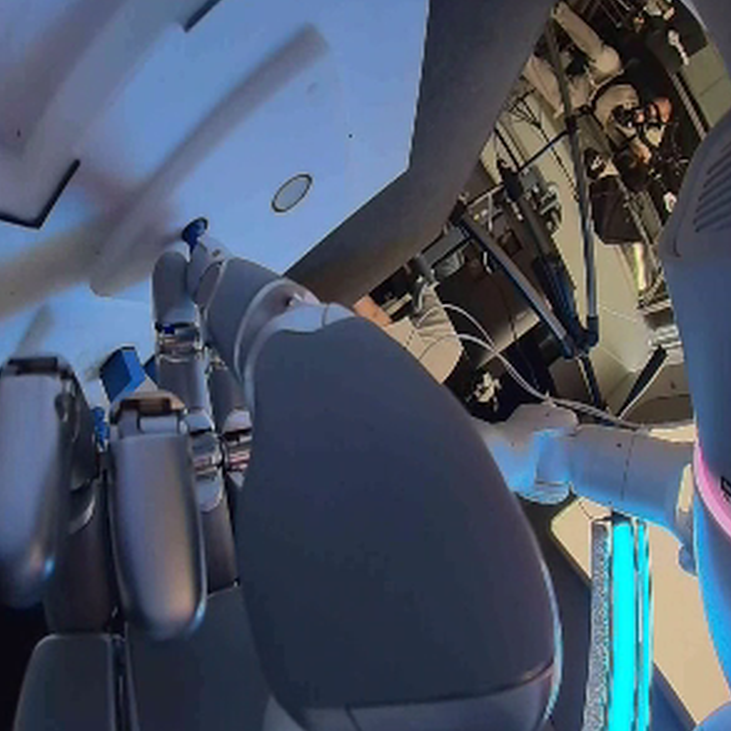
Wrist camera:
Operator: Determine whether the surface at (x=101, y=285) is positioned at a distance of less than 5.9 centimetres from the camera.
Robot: No.
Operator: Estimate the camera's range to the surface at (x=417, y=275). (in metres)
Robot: 1.413 metres.
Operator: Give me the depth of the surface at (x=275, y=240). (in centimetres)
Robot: 18.9 centimetres.
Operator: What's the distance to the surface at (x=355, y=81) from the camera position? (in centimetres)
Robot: 12.2 centimetres.
